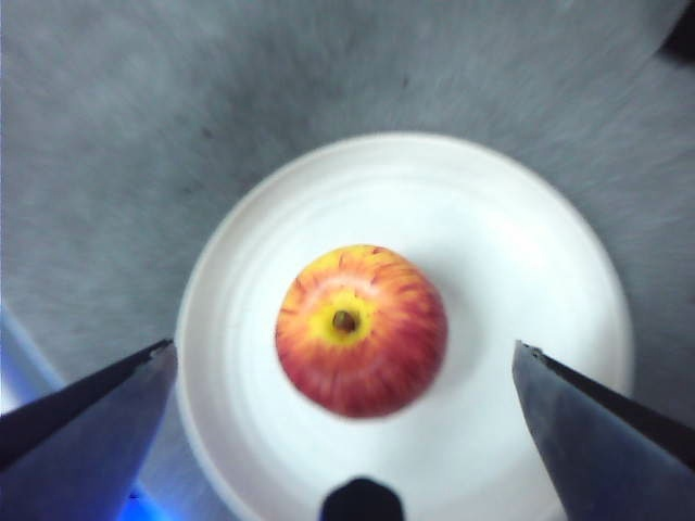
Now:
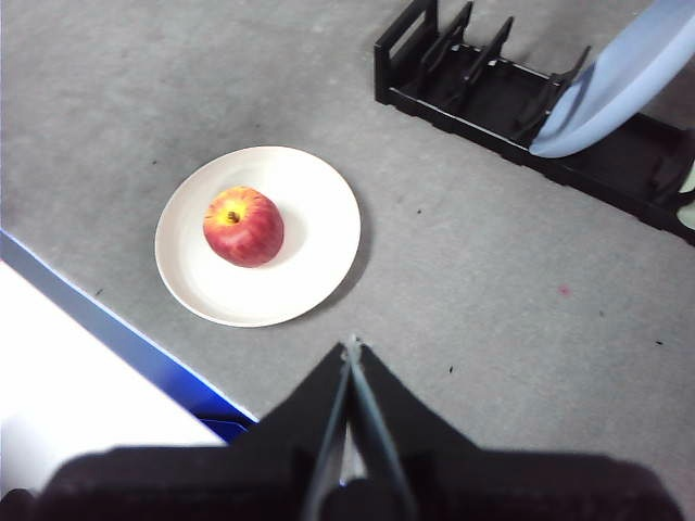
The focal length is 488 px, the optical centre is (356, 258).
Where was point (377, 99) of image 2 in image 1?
[663, 50]
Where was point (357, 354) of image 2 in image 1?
on the gripper
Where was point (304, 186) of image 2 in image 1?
[491, 232]
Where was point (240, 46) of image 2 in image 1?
out of view
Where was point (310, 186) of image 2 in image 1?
[504, 235]
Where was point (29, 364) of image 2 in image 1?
out of view
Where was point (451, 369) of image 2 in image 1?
out of view
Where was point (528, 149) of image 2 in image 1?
out of view
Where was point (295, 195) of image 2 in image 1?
[469, 250]
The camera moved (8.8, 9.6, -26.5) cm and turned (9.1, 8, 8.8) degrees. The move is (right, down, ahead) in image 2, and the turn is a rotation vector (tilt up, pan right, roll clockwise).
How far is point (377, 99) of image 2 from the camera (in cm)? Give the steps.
In image 1: (663, 50)
Lens distortion: small
With the camera's turn undone = (663, 50) rotated by (-9.1, -8, -8.8) degrees = (537, 113)
Shift in x = 537 - 377 = 160 px
Pixels from centre = 537 - 356 = 181 px
Depth = (focal length · move right - pixels from centre · move ahead) / shift = (488 · 8.8 - 181 · (-26.5)) / 160 = (4294.4 - (-4796.5)) / 160 = 9090.9 / 160 = 56.8 cm
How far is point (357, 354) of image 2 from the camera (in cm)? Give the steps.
In image 1: it moves with the camera, so can't triangulate
Depth ≈ 12.0 cm
